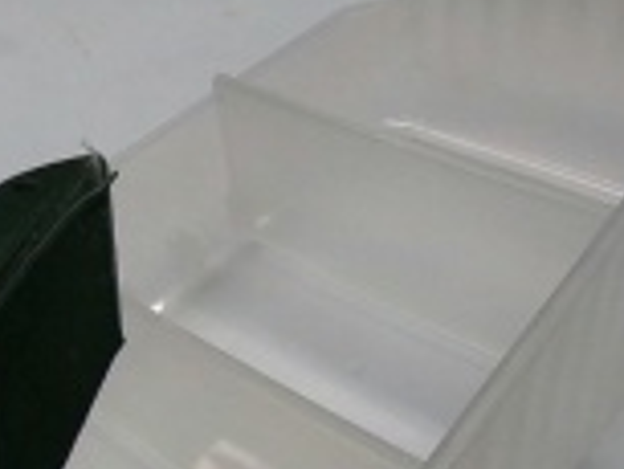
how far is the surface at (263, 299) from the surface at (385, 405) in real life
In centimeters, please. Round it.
5
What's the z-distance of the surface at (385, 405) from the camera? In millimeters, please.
236
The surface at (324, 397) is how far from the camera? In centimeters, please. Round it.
24
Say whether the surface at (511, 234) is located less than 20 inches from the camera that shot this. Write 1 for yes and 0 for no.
1
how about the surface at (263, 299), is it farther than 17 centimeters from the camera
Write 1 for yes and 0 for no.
1
